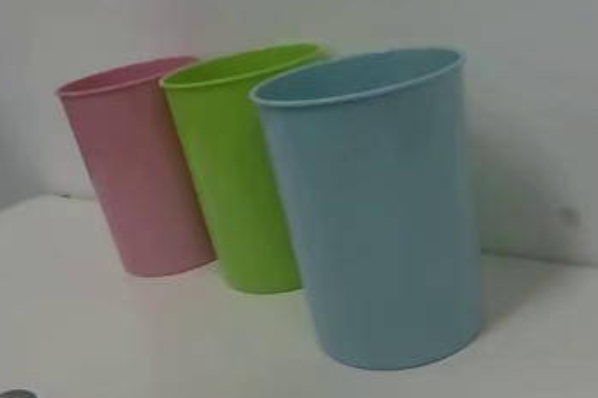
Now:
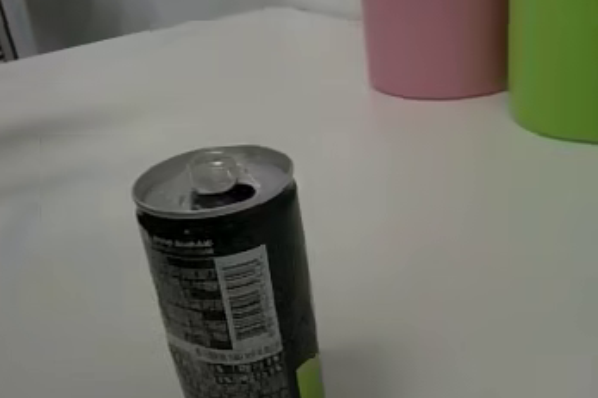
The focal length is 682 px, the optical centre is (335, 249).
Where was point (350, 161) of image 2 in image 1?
[108, 343]
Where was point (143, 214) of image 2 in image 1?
out of view
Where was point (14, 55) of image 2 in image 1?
out of view
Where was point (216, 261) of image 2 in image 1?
out of view
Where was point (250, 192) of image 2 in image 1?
out of view
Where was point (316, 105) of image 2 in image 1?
[81, 297]
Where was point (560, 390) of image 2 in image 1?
out of view
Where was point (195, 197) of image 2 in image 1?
out of view
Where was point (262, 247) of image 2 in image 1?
out of view
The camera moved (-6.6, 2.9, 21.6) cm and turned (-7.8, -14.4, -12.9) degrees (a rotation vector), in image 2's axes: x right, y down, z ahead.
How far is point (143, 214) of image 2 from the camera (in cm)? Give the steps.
Match in image 1: out of view, so can't triangulate
Estimated depth ≈ 20.6 cm
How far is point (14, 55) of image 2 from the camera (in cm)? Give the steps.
Match in image 1: out of view, so can't triangulate
Estimated depth ≈ 302.0 cm
